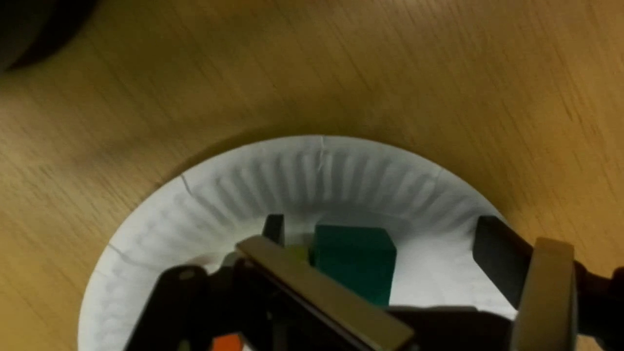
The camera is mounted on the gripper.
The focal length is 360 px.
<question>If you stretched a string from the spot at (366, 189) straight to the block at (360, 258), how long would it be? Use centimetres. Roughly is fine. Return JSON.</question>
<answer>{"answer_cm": 3}</answer>
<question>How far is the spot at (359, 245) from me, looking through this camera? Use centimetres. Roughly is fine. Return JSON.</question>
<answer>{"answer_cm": 15}</answer>
